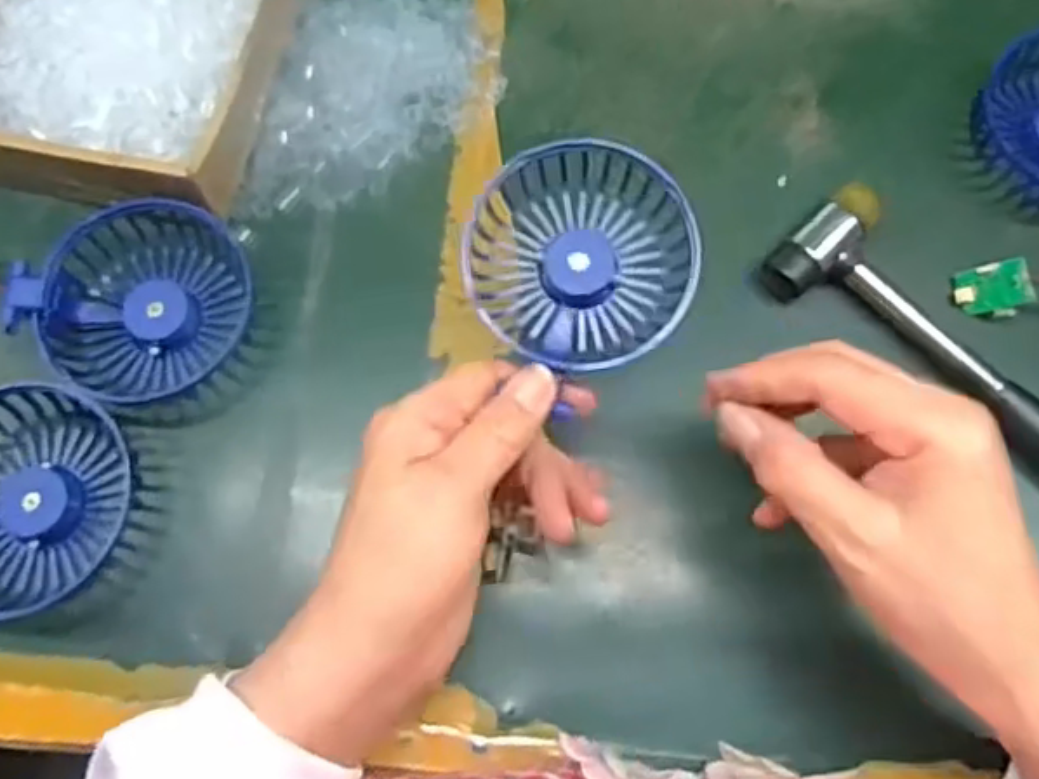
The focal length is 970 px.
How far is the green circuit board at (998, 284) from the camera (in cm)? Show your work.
Edges: (949, 293), (1036, 293)
Real size ≈ 3.9 cm
Size in the image = 1036 − 949 = 87 px
Distance = focal length × real size / size in the image = 970 × 3.9 / 87 = 43.5 cm
